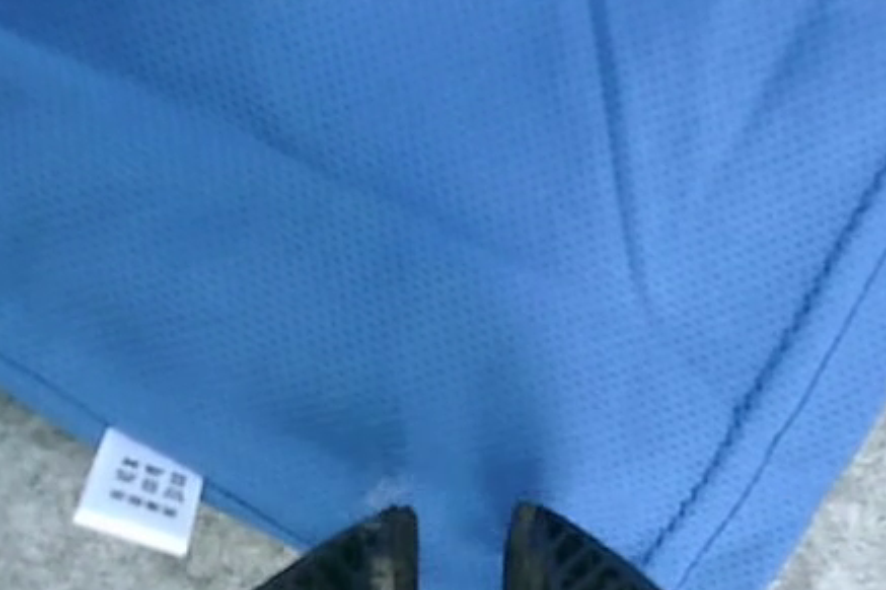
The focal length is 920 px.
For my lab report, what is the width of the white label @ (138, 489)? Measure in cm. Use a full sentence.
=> To grasp the white label @ (138, 489), the gripper must open about 1.7 cm.
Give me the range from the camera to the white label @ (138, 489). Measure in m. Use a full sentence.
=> From where the picture was taken, the white label @ (138, 489) is about 0.145 m away.
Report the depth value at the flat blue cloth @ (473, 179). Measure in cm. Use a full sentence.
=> Seen from the camera, the flat blue cloth @ (473, 179) lies at a depth of 14.3 cm.
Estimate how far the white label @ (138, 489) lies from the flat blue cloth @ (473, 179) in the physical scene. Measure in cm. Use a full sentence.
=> The actual distance between the flat blue cloth @ (473, 179) and the white label @ (138, 489) is close to 7.2 cm.
